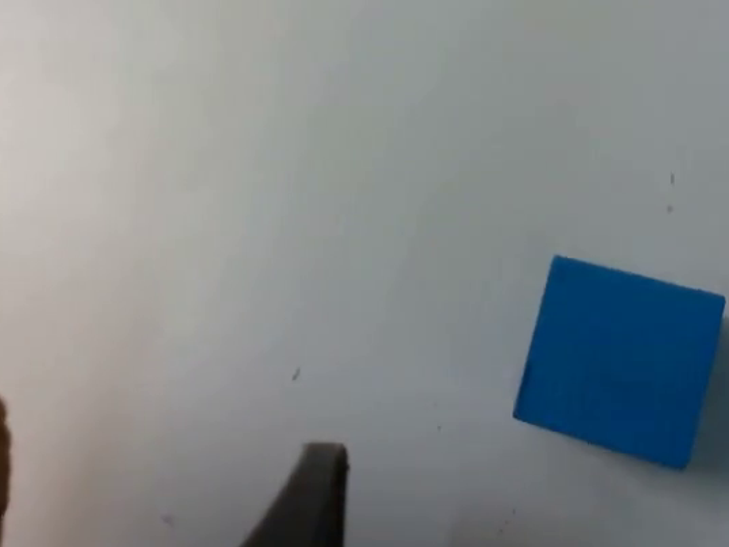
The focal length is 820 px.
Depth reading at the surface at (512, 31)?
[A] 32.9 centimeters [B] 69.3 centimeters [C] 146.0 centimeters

A

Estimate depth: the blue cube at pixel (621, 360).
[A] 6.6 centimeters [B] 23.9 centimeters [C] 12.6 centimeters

B

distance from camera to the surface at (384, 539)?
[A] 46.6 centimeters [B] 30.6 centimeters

B

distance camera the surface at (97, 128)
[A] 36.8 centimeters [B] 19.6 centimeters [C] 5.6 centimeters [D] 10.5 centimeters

A

